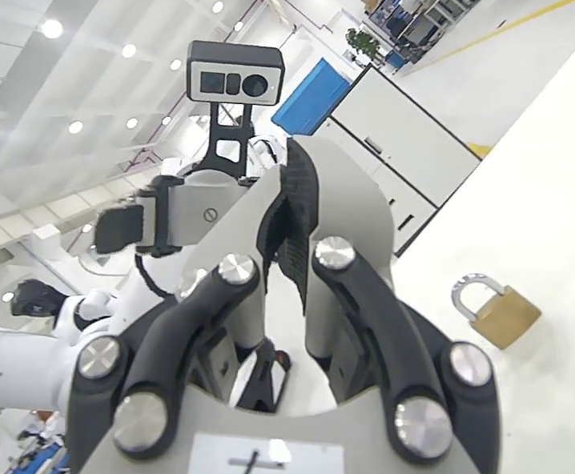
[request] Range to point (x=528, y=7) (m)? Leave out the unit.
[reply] 3.31
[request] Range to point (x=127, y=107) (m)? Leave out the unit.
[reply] 5.51
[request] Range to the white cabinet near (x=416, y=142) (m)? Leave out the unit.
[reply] 2.07
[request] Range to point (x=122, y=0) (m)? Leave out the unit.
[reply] 3.87
